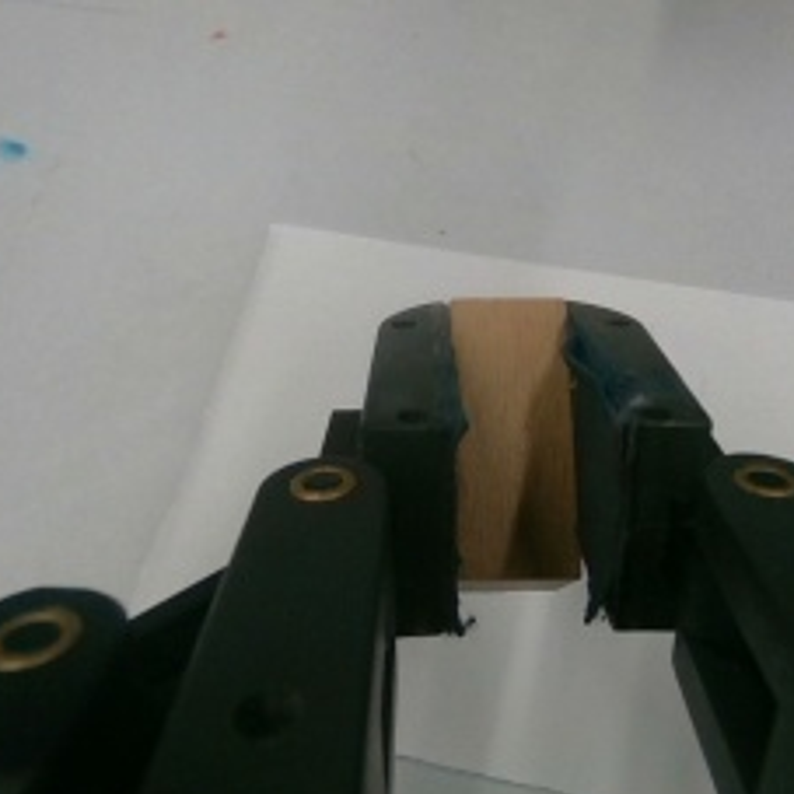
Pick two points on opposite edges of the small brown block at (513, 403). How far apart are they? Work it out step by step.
True size: about 3.9 cm
Endpoints: (510, 297), (520, 584)
Size in pixels = sqrt((520 - 510)^2 + (584 - 297)^2) = 287 px
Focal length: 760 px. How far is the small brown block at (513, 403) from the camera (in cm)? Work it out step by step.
Distance = focal length * true size / size in pixels = 760 * 3.9 / 287 = 10.3 cm
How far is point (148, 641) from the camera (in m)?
0.068
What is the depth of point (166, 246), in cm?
17.3
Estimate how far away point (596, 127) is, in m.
0.172
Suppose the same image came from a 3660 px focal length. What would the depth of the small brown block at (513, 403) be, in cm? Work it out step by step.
Distance = focal length * true size / size in pixels = 3660 * 3.9 / 287 = 49.7 cm
